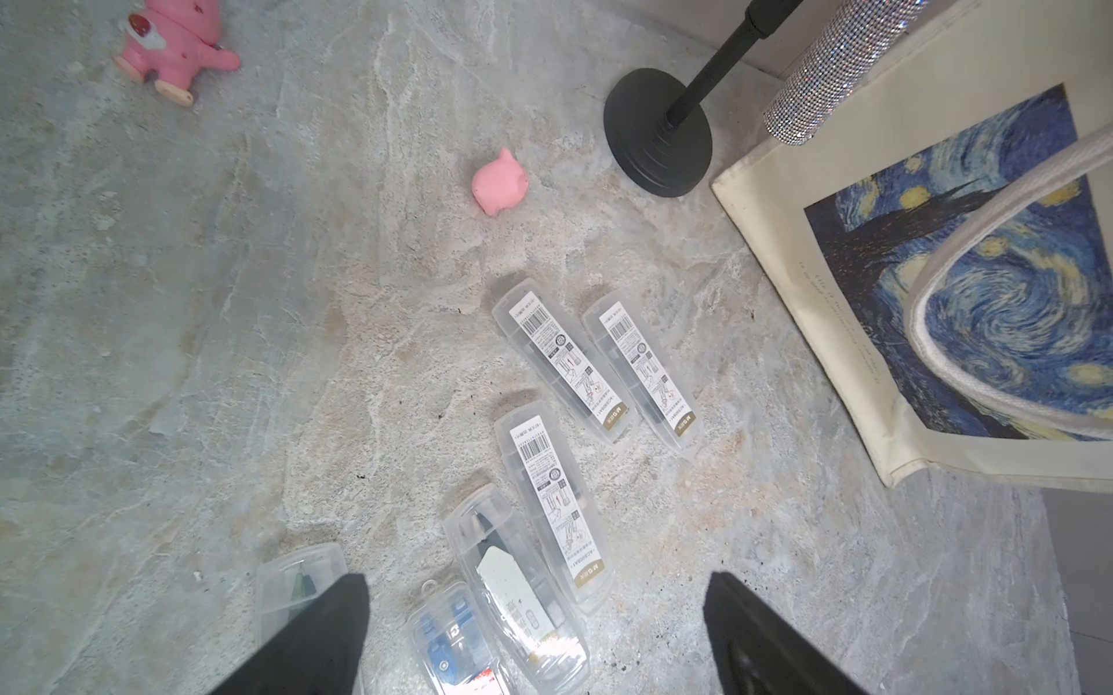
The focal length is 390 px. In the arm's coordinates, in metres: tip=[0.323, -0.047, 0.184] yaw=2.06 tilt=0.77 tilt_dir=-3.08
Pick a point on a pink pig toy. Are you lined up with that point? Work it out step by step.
Pink pig toy: pixel (500, 182)
Where the gripper would land if it went straight down: (442, 505)
Error right in the picture ≈ 0.027 m
Error up in the picture ≈ 0.208 m
Picture right, in the arm's axes = (cos(yaw), sin(yaw)) = (cos(2.06), sin(2.06)) = (-0.470, 0.883)
Picture up, in the arm's axes = (-sin(yaw), cos(yaw)) = (-0.883, -0.470)
Move = error right × picture right + error up × picture up = 0.027 × (-0.470, 0.883) + 0.208 × (-0.883, -0.470) = (-0.196, -0.074) m
Goal = tip + move = (0.323, -0.047) + (-0.196, -0.074) = (0.127, -0.121) m
Length of the move = √((-0.196)² + (-0.074)²) = 0.210 m
Lined up (within 0.02 m)? 0.210 ≥ 0.02, so no
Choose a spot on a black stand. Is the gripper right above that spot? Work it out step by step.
Black stand: pixel (655, 121)
Where the gripper would land if it went straight down: (442, 505)
Error right in the picture ≈ 0.169 m
Error up in the picture ≈ 0.302 m
Picture right, in the arm's axes = (cos(yaw), sin(yaw)) = (cos(2.06), sin(2.06)) = (-0.470, 0.883)
Picture up, in the arm's axes = (-sin(yaw), cos(yaw)) = (-0.883, -0.470)
Move = error right × picture right + error up × picture up = 0.169 × (-0.470, 0.883) + 0.302 × (-0.883, -0.470) = (-0.346, 0.007) m
Goal = tip + move = (0.323, -0.047) + (-0.346, 0.007) = (-0.023, -0.040) m
Length of the move = √((-0.346)² + 0.007²) = 0.346 m
Lined up (within 0.02 m)? 0.346 ≥ 0.02, so no
